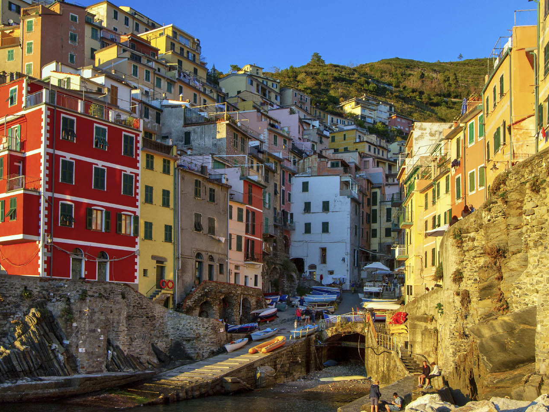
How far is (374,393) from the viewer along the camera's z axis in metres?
27.8

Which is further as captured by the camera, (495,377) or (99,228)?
(99,228)

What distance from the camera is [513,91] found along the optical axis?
113ft

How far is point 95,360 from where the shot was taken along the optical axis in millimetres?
42939

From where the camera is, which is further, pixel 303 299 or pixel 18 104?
pixel 303 299

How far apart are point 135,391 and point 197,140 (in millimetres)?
35158

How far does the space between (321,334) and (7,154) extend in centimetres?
2732

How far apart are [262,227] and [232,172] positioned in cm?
758

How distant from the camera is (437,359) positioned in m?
37.1

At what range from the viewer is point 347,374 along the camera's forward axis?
51360 mm

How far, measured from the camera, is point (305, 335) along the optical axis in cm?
5310

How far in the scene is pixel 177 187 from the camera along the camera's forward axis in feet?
178

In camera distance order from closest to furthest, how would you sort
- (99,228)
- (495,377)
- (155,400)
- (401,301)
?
(495,377), (155,400), (99,228), (401,301)

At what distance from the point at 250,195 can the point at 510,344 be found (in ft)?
144

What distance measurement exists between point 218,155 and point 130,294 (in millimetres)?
23661

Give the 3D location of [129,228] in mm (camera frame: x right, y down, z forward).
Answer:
(-10710, 1634, 49273)

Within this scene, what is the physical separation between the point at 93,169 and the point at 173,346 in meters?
14.0

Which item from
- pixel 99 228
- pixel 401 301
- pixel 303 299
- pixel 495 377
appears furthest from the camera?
pixel 303 299

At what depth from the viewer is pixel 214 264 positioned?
58566 millimetres

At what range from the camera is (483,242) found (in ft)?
96.1

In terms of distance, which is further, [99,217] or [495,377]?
[99,217]

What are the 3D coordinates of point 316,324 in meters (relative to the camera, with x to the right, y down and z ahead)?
(3.63, 10.17, 56.88)

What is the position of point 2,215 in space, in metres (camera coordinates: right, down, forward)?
(-18.34, 0.62, 45.37)
